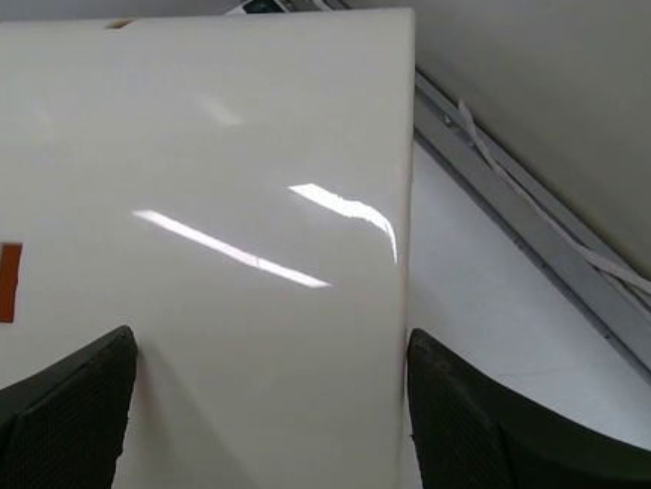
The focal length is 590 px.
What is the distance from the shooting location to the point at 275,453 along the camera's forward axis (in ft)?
0.454

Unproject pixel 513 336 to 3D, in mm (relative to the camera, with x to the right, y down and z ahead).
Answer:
(119, 58, 376)

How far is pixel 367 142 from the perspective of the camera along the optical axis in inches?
5.74

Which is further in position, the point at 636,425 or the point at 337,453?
the point at 636,425

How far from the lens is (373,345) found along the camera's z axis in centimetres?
13.3

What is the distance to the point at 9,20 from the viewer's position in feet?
2.225

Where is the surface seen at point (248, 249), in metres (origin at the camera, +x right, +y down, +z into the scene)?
(-0.018, 0.001, 0.138)

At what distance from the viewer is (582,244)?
0.420 metres

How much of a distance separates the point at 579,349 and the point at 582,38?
17.9 centimetres

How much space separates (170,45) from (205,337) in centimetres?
9.0

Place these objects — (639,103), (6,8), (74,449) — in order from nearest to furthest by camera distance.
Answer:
(74,449) → (639,103) → (6,8)

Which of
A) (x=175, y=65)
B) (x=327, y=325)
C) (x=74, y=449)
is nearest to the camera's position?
(x=74, y=449)

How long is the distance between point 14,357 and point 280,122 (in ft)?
0.293

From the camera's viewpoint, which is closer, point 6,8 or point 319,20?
point 319,20

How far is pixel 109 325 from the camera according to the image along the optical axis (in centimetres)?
14.0

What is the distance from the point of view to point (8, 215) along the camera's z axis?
0.491 ft

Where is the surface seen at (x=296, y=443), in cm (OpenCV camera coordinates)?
(-0.7, 4.7, 13.7)

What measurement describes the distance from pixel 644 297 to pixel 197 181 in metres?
0.340

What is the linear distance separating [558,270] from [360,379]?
0.312m

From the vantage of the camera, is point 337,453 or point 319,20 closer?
point 337,453

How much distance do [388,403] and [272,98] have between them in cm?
8.2

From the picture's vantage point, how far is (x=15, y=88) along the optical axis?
0.170 metres

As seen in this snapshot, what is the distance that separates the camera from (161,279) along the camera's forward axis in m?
0.139
